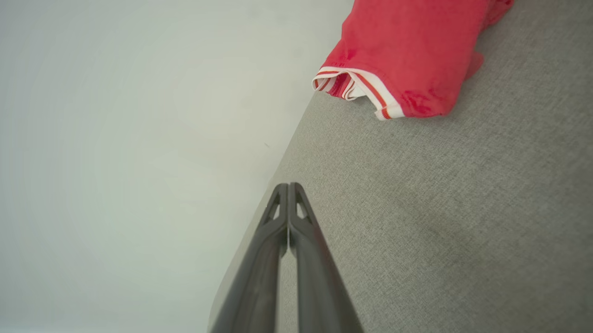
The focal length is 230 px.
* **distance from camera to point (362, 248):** 0.20m.
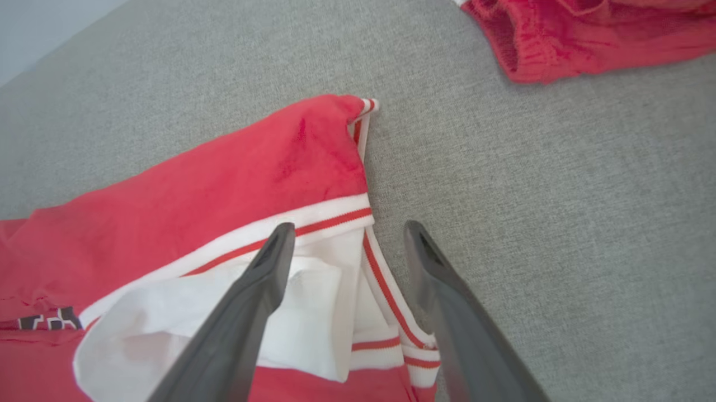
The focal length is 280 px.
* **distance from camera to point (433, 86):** 0.15m.
